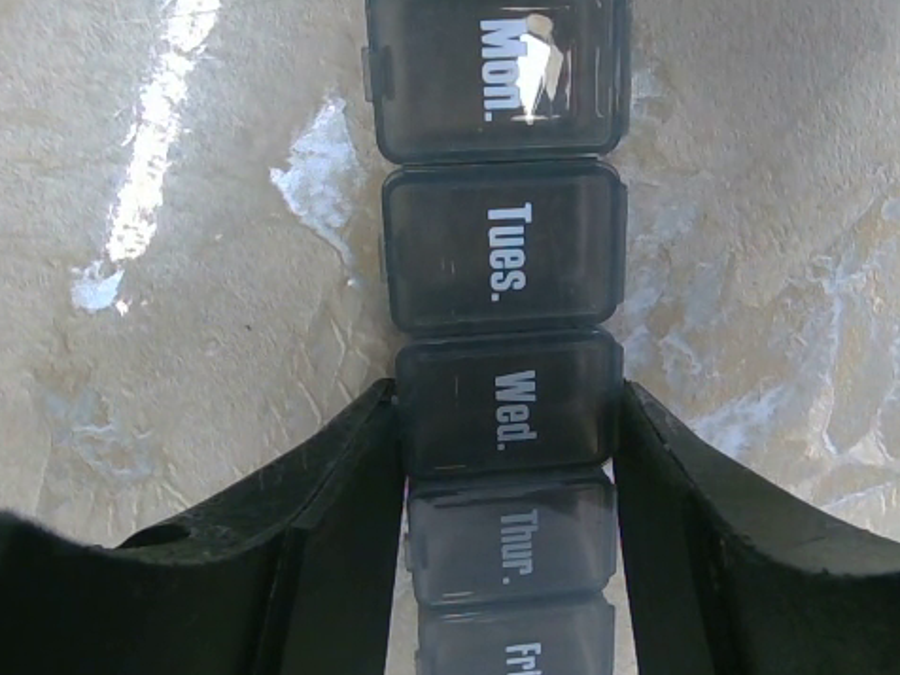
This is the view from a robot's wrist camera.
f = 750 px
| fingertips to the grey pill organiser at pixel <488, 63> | 67 millimetres |
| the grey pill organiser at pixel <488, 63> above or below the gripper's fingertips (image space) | above |
